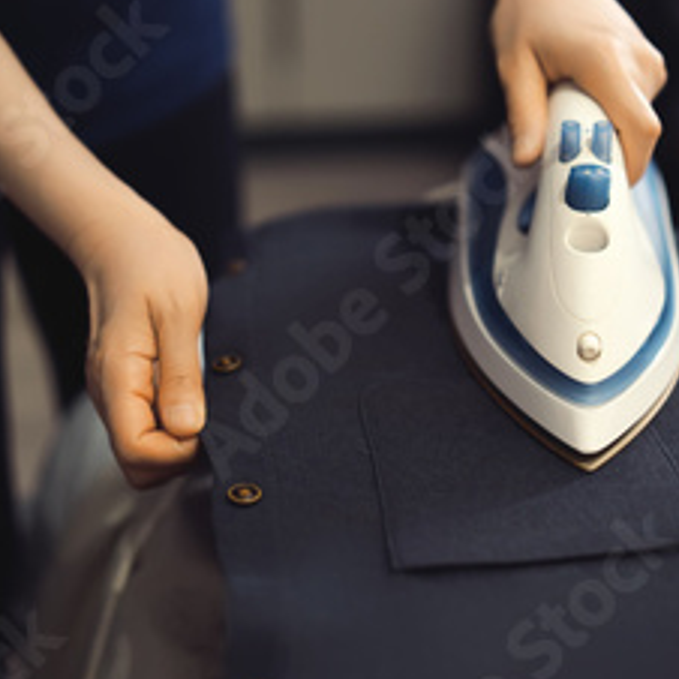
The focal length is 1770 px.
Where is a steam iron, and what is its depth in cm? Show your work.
Location: (569, 286)
Opposite edges: (554, 91), (596, 467)
Apparent span = sqrt((596 - 554)**2 + (467 - 91)**2) = 378 px
Real span ~ 19.0 cm
Depth = focal length * real span / apparent span = 1770 * 19.0 / 378 = 89.0 cm
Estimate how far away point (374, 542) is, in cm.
81.8
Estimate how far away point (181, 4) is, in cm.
108.6
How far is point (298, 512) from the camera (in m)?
0.839
